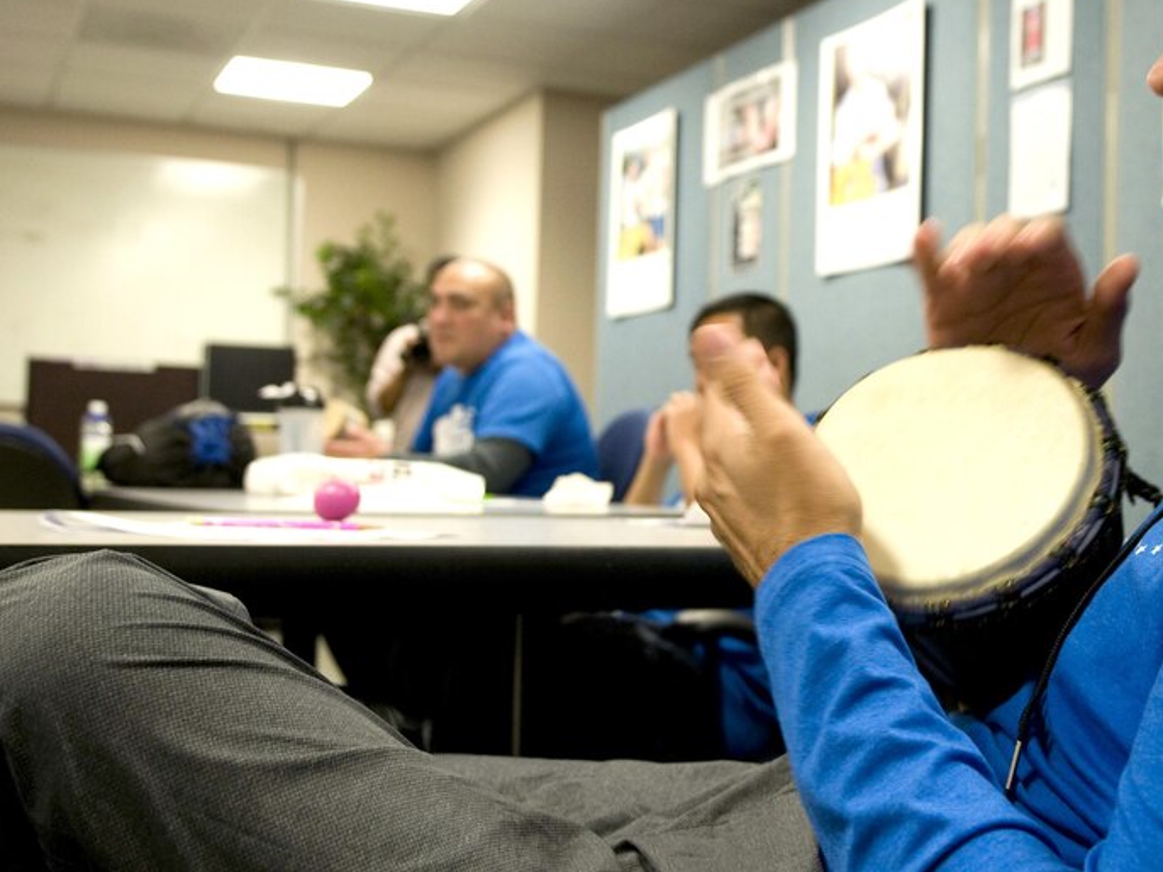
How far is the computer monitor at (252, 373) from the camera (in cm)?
533.4
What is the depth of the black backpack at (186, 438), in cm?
324.4
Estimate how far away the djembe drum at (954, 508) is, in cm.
91.0
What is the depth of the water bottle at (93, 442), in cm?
408.6
